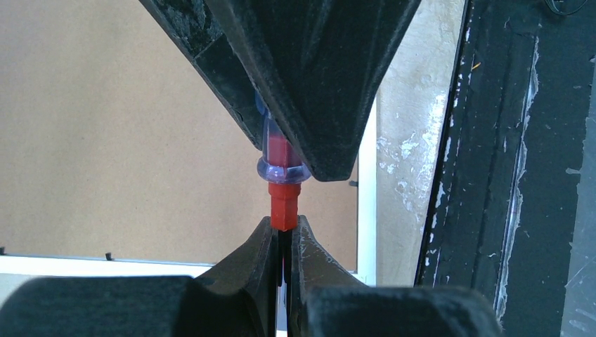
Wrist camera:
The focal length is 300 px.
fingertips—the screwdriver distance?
50 millimeters
